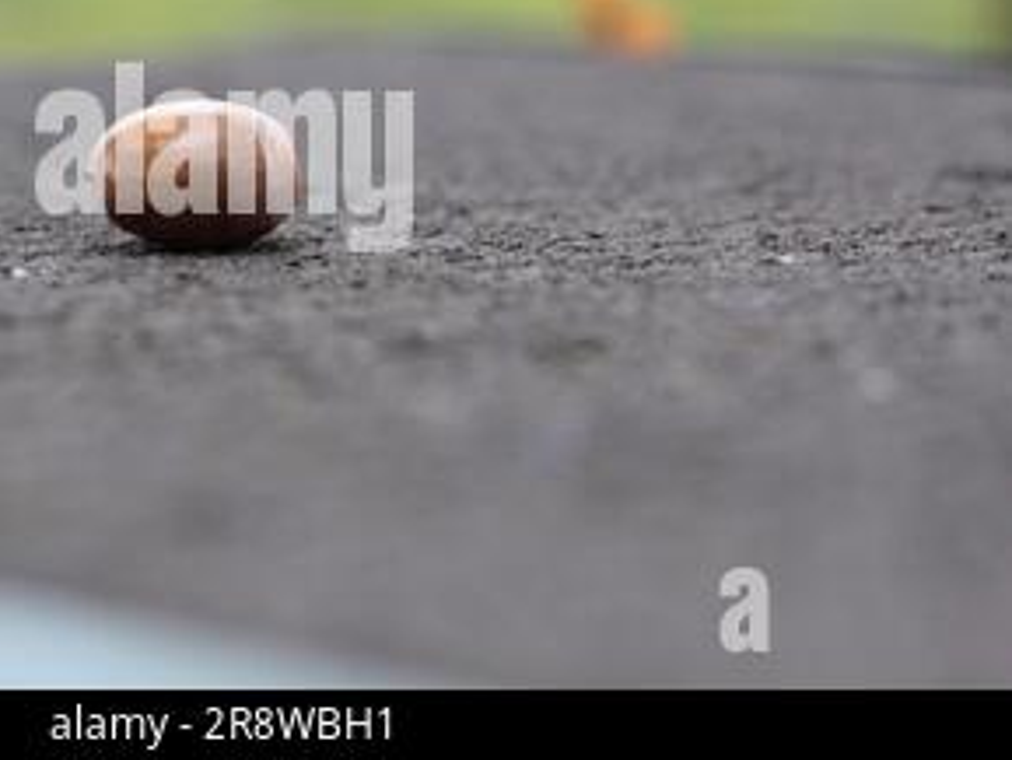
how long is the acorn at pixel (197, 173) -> roughly 1.9 centimetres
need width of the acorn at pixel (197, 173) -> roughly 1.4 centimetres
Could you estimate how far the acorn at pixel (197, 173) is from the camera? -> roughly 37.5 centimetres
